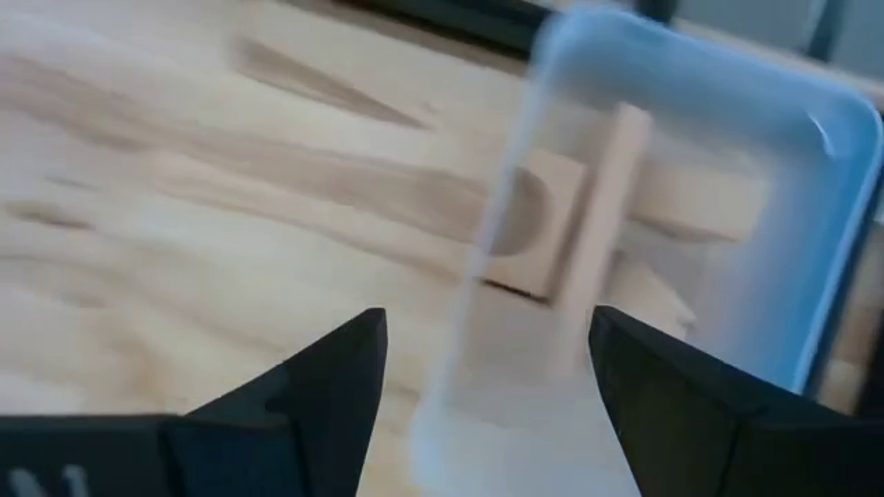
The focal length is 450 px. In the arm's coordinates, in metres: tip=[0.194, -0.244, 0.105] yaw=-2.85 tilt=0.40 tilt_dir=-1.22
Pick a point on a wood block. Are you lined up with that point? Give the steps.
Wood block: at (640, 294)
Going straight down, the gripper lands at: (474, 299)
Offset right in the picture ≈ 0.074 m
Offset up in the picture ≈ 0.004 m
Picture right, in the arm's axes = (cos(yaw), sin(yaw)) = (cos(-2.85), sin(-2.85)) = (-0.958, -0.287)
Picture up, in the arm's axes = (-sin(yaw), cos(yaw)) = (0.287, -0.958)
Move = offset right * picture right + offset up * picture up = 0.074 * (-0.958, -0.287) + 0.004 * (0.287, -0.958) = (-0.070, -0.025) m
New position = tip + move = (0.194, -0.244) + (-0.070, -0.025) = (0.124, -0.269) m
Length of the move = sqrt((-0.070)^2 + (-0.025)^2) = 0.074 m
Lined up (within 0.02 m)? 0.074 >= 0.02, so no
